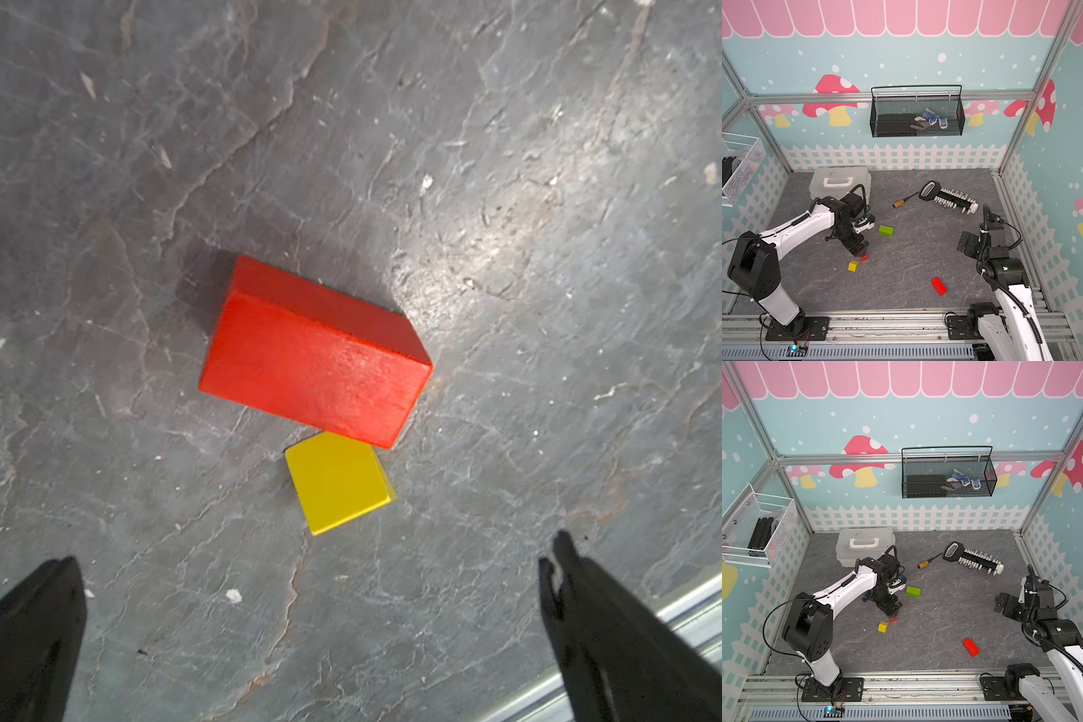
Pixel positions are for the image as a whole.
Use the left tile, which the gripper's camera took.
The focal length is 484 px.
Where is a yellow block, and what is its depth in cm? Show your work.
Pixel: (339, 481)
Edges: (297, 494), (378, 458)
Apparent size = √((378 - 297)² + (494 - 458)²) = 89 px
Actual size ≈ 3.1 cm
Distance from the camera = focal length × actual size / apparent size = 484 × 3.1 / 89 = 16.9 cm
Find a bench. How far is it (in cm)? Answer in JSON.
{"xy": [585, 160], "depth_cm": 14.3}
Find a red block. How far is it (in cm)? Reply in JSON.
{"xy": [314, 355], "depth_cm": 13.2}
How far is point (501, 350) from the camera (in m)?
0.166
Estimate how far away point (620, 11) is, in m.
0.128
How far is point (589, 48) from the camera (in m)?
0.131
